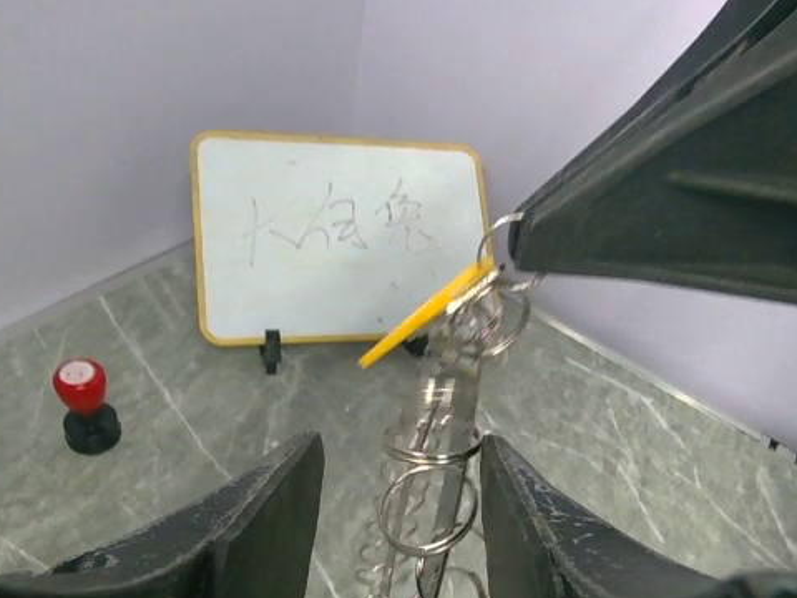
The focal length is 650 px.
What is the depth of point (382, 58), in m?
0.78
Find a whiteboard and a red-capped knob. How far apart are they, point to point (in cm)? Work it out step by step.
Whiteboard: pixel (326, 236), depth ≈ 64.4 cm
Red-capped knob: pixel (80, 381), depth ≈ 47.4 cm
Offset across the image ≈ 20.9 cm
Depth offset = 64.4 − 47.4 = 17.0 cm
Total distance = √(offset across the image² + depth offset²) = √(20.9² + 17.0²) = 26.9 cm
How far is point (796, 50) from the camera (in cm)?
12.6
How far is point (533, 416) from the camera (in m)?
0.64
